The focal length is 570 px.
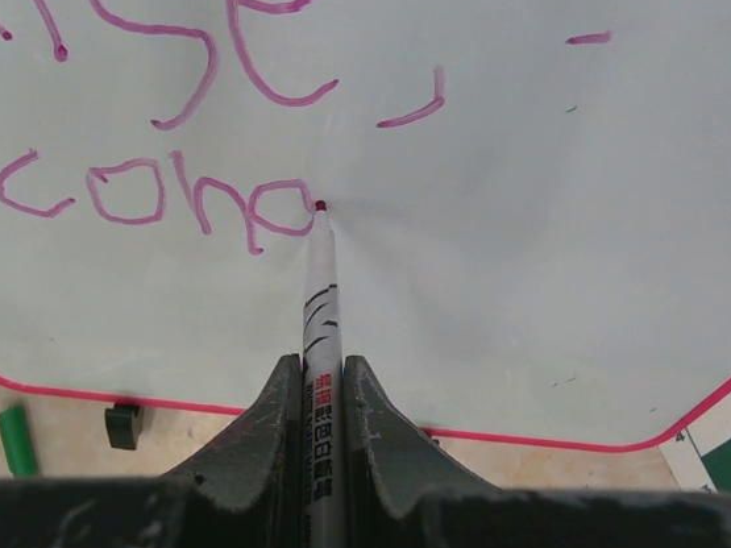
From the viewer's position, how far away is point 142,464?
0.302 metres

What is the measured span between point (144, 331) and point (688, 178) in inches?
8.19

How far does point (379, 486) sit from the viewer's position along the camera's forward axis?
0.211 ft

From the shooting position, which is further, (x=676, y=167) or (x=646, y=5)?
(x=676, y=167)

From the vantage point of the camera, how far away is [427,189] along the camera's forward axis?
0.585ft

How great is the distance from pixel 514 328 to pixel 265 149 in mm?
124

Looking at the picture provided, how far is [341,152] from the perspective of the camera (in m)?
0.169

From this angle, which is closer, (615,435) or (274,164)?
(274,164)

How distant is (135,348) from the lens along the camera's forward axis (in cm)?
24.8

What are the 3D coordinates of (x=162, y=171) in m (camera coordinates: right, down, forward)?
(-0.063, -0.032, 0.175)

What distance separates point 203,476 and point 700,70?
152 mm

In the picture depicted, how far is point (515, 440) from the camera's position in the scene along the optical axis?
11.94 inches

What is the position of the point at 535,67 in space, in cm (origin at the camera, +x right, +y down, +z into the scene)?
(4.3, -5.3, 14.8)

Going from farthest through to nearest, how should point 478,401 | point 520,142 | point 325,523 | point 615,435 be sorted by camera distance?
point 615,435 → point 478,401 → point 520,142 → point 325,523

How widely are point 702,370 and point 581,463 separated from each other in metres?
0.106

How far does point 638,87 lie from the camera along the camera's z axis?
15.2cm

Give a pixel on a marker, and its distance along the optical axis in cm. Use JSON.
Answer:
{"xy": [320, 283], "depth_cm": 15.7}

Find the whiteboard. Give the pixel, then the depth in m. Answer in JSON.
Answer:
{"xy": [602, 204], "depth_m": 0.182}

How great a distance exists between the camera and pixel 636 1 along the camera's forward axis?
5.34 inches
